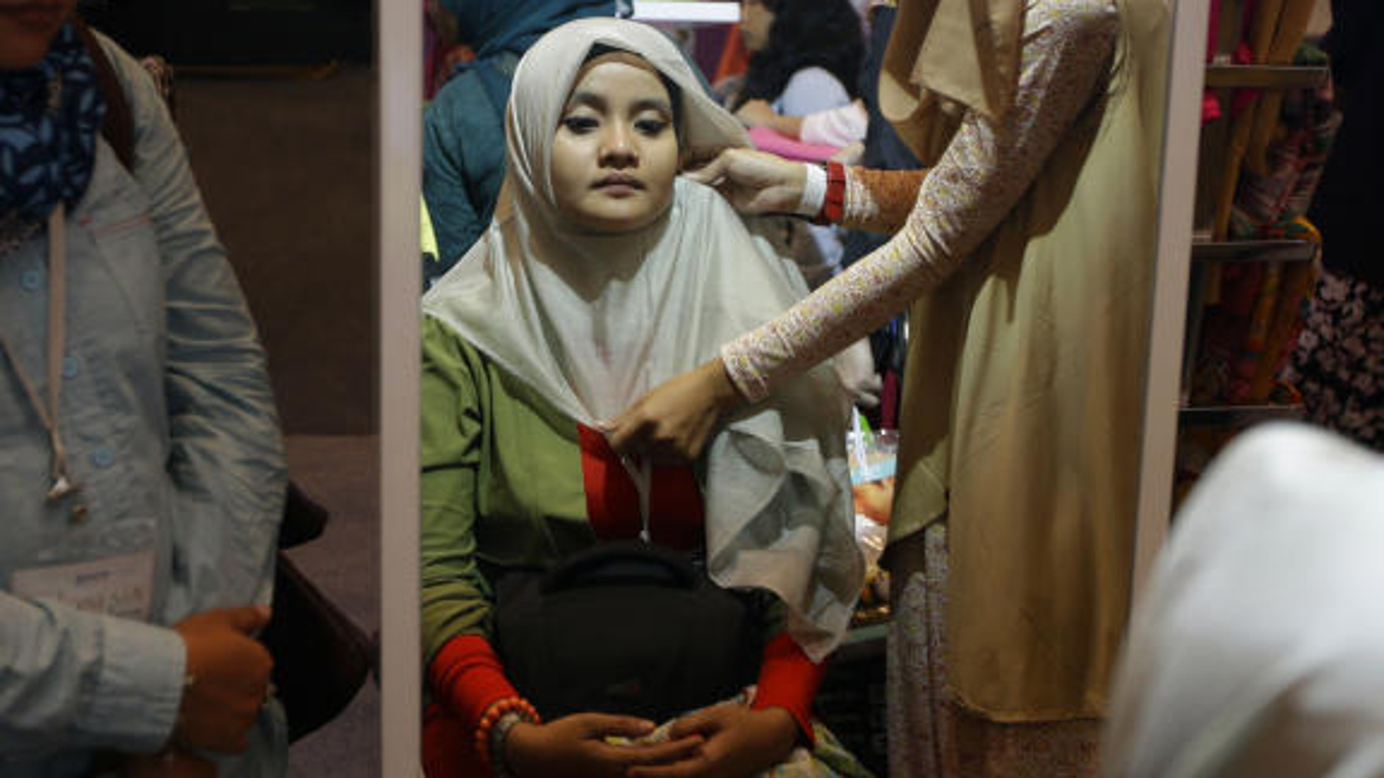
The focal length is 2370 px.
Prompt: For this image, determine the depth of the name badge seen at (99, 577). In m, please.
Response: About 1.644 m

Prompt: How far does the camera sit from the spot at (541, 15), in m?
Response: About 1.912 m

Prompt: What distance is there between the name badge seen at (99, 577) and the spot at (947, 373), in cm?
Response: About 76.3 cm

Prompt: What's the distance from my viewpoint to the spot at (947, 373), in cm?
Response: About 203.8 cm

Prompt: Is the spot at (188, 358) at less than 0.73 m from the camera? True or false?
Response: False

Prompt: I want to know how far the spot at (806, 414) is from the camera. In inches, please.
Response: About 79.8 in

